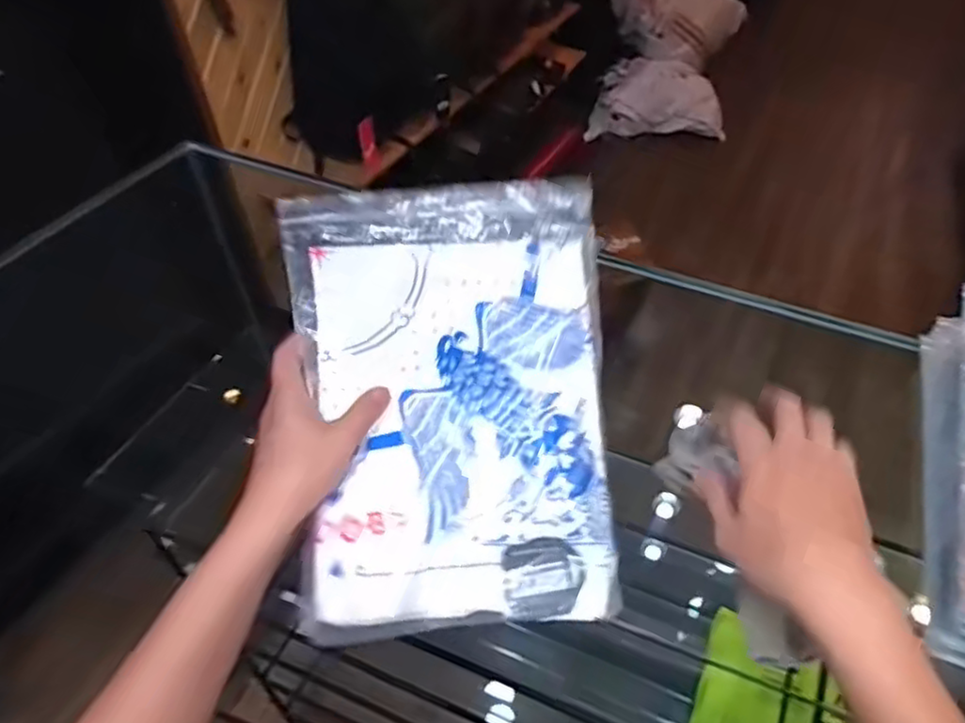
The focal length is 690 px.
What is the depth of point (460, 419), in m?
0.501
